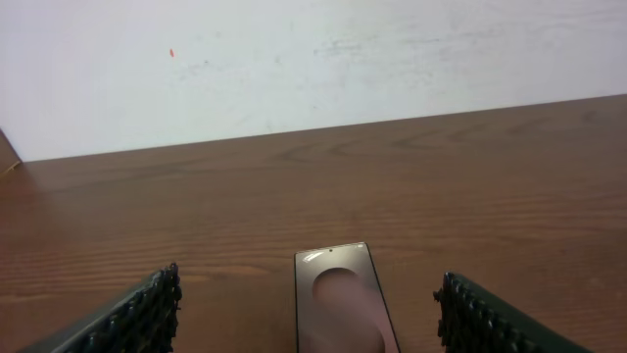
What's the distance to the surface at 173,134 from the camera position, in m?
Depth: 0.608 m.
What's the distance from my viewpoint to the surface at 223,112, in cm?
I'd say 59.4 cm.
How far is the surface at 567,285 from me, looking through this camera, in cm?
I'd estimate 27.5 cm.
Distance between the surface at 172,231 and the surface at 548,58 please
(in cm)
That's roughly 70.0 cm.
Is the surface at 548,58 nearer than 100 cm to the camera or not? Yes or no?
Yes
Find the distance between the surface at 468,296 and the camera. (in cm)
The surface at 468,296 sits about 8.1 cm away.
